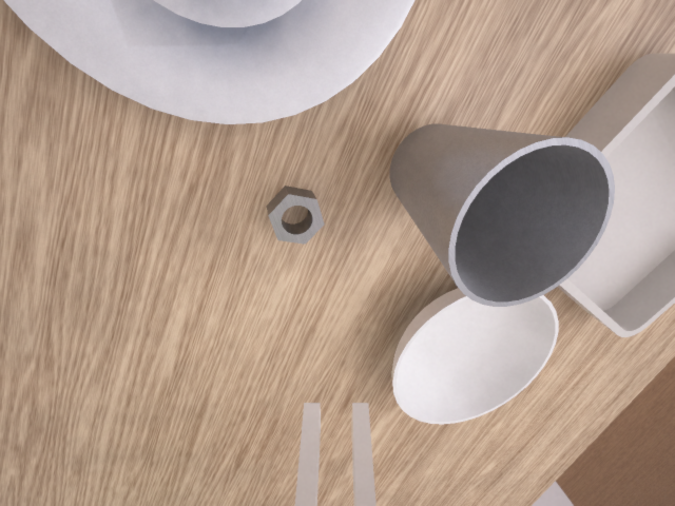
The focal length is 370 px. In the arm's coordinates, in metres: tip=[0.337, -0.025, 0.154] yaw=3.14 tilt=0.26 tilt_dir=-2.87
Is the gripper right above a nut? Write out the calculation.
Nut: pixel (301, 228)
Where the gripper would land: (284, 233)
Gap right in the picture: about 0.011 m
Gap up in the picture: about -0.001 m
Picture right, in the arm's axes = (cos(yaw), sin(yaw)) = (cos(3.14), sin(3.14)) = (-1.000, 0.002)
Picture up, in the arm's axes = (-sin(yaw), cos(yaw)) = (-0.002, -1.000)
Move = gap right * picture right + gap up * picture up = 0.011 * (-1.000, 0.002) + (-0.001) * (-0.002, -1.000) = (-0.011, 0.001) m
New position = tip + move = (0.337, -0.025) + (-0.011, 0.001) = (0.326, -0.024) m
Length of the move = sqrt((-0.011)^2 + 0.001^2) = 0.011 m
Lined up (within 0.02 m)? 0.011 < 0.02, so yes
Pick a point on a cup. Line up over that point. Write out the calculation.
Cup: pixel (512, 213)
Where the gripper would land: (284, 233)
Gap right in the picture: about 0.135 m
Gap up in the picture: about 0.017 m
Picture right, in the arm's axes = (cos(yaw), sin(yaw)) = (cos(3.14), sin(3.14)) = (-1.000, 0.002)
Picture up, in the arm's axes = (-sin(yaw), cos(yaw)) = (-0.002, -1.000)
Move = gap right * picture right + gap up * picture up = 0.135 * (-1.000, 0.002) + 0.017 * (-0.002, -1.000) = (-0.135, -0.017) m
New position = tip + move = (0.337, -0.025) + (-0.135, -0.017) = (0.202, -0.042) m
Length of the move = sqrt((-0.135)^2 + (-0.017)^2) = 0.136 m
Lined up before moving (within 0.02 m)? 0.136 >= 0.02, so no
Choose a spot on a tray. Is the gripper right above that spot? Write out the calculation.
Tray: pixel (641, 199)
Where the gripper would land: (284, 233)
Gap right in the picture: about 0.310 m
Gap up in the picture: about -0.010 m (measured in the arm's xy plane; from this camera angle, the point appears above the landing spot)
Picture right, in the arm's axes = (cos(yaw), sin(yaw)) = (cos(3.14), sin(3.14)) = (-1.000, 0.002)
Picture up, in the arm's axes = (-sin(yaw), cos(yaw)) = (-0.002, -1.000)
Move = gap right * picture right + gap up * picture up = 0.310 * (-1.000, 0.002) + (-0.010) * (-0.002, -1.000) = (-0.310, 0.011) m
New position = tip + move = (0.337, -0.025) + (-0.310, 0.011) = (0.027, -0.014) m
Length of the move = sqrt((-0.310)^2 + 0.011^2) = 0.310 m
Lined up (within 0.02 m)? 0.310 >= 0.02, so no
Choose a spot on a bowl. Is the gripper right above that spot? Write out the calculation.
Bowl: pixel (470, 356)
Where the gripper would land: (284, 233)
Gap right in the picture: about 0.172 m
Gap up in the picture: about -0.159 m
Picture right, in the arm's axes = (cos(yaw), sin(yaw)) = (cos(3.14), sin(3.14)) = (-1.000, 0.002)
Picture up, in the arm's axes = (-sin(yaw), cos(yaw)) = (-0.002, -1.000)
Move = gap right * picture right + gap up * picture up = 0.172 * (-1.000, 0.002) + (-0.159) * (-0.002, -1.000) = (-0.172, 0.159) m
New position = tip + move = (0.337, -0.025) + (-0.172, 0.159) = (0.165, 0.134) m
Length of the move = sqrt((-0.172)^2 + 0.159^2) = 0.234 m
Lined up (within 0.02 m)? 0.234 >= 0.02, so no
